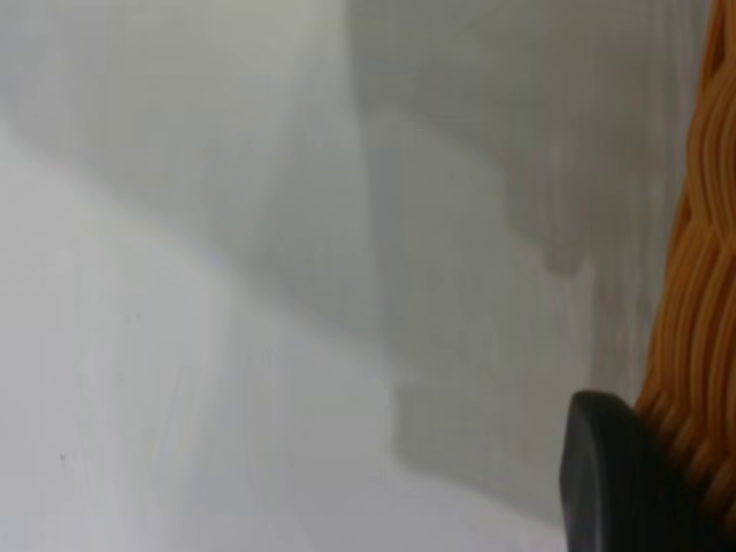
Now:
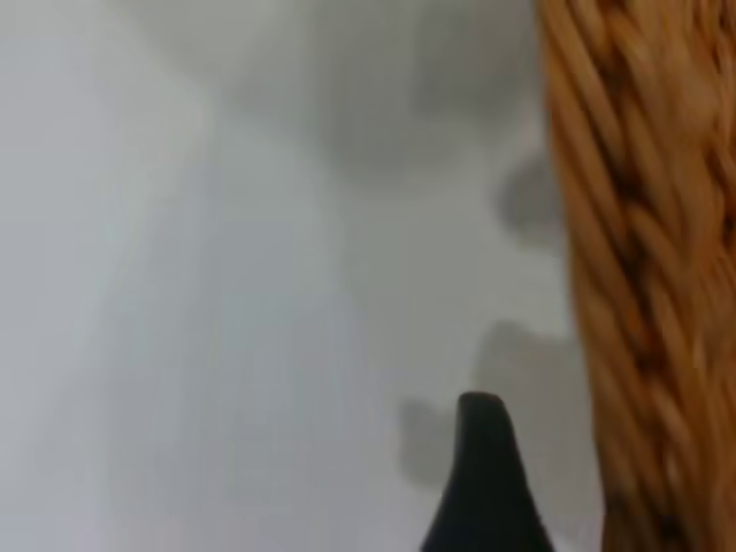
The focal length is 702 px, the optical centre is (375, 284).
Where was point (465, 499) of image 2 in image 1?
on the gripper
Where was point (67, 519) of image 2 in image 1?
out of view
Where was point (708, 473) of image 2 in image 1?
moved
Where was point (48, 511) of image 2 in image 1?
out of view
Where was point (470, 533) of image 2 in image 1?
on the gripper
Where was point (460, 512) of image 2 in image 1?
on the gripper
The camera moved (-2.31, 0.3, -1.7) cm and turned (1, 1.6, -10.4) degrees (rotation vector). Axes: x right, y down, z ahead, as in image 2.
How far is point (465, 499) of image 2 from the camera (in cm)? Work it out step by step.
In image 1: it moves with the camera, so can't triangulate
Depth by eye ≈ 9.2 cm
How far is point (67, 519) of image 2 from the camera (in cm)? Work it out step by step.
In image 1: out of view, so can't triangulate
Depth by eye ≈ 25.7 cm
